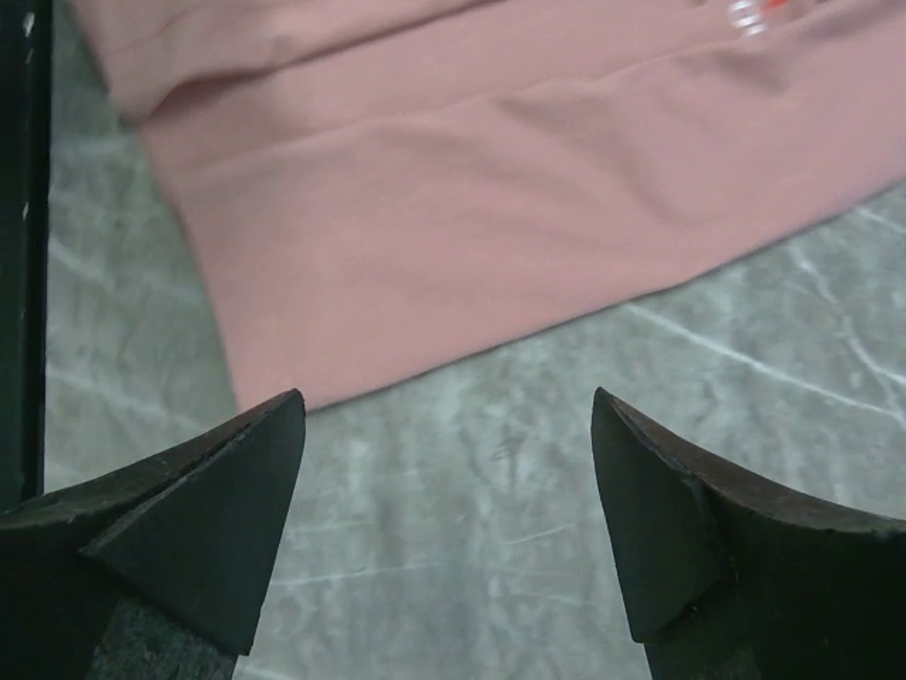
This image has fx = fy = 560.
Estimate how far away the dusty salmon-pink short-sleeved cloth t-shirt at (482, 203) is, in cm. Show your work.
Physical span ≈ 33.5 cm
Edge pixels: (171, 203), (852, 203)
Span in the image = 852 - 171 = 681 px
Depth = focal length · physical span / span in the image = 560 · 33.5 / 681 = 27.5 cm
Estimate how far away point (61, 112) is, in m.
0.24
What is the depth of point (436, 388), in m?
0.26
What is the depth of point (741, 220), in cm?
27.5
